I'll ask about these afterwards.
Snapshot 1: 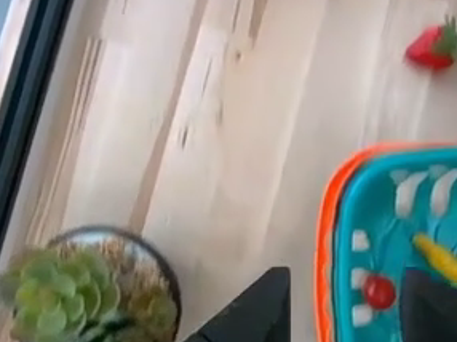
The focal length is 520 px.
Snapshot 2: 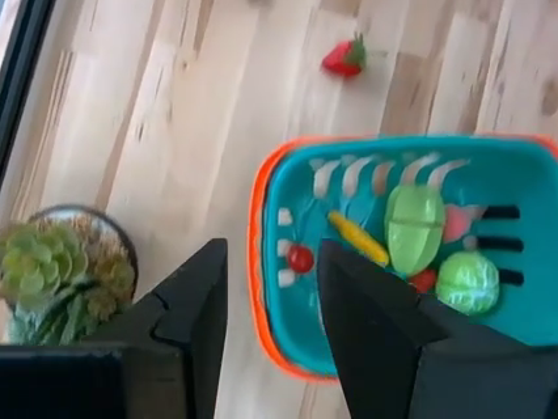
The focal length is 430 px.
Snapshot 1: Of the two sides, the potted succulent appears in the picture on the left.
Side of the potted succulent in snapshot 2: left.
